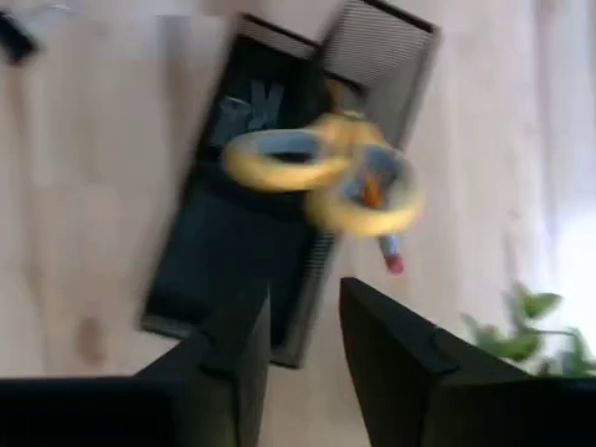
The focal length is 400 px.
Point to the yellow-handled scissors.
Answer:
[329,174]

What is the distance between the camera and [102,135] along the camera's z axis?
265mm

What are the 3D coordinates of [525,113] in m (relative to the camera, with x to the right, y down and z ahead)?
(0.195, -0.095, 0.357)

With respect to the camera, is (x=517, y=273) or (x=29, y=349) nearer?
(x=29, y=349)

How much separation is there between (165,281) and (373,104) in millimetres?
206

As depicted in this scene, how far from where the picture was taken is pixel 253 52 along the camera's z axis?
0.29 meters

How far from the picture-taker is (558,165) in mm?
366

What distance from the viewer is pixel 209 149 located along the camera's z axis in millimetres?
285

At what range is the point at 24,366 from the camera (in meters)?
0.25

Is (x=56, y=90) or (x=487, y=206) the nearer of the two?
(x=56, y=90)

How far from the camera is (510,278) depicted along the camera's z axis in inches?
13.96

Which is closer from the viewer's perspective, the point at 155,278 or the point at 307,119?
the point at 155,278

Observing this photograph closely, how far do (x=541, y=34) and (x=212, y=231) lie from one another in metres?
0.33

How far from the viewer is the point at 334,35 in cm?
30.9

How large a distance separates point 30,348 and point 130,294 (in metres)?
0.07

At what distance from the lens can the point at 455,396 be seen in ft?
0.18

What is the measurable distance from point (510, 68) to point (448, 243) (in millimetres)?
160

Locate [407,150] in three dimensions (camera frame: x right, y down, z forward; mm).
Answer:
(87, -58, 326)
